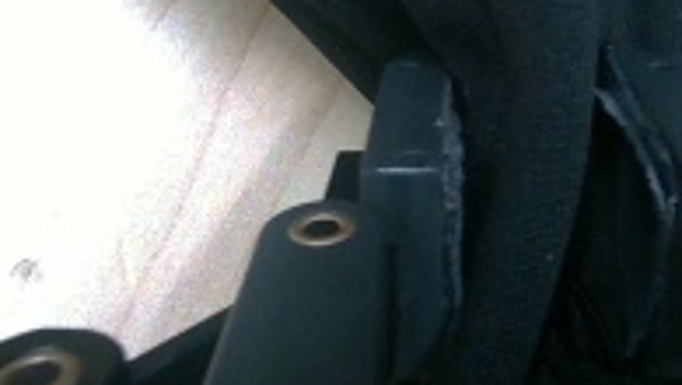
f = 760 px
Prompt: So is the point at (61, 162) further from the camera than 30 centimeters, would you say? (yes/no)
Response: No.

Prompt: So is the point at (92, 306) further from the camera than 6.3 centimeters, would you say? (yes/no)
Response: Yes.

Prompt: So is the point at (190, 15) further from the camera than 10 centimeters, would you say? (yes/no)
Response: Yes.

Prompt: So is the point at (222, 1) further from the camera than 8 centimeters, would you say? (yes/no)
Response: Yes.

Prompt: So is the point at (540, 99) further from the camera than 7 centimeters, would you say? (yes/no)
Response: Yes.

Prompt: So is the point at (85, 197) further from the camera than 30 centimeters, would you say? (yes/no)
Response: No.

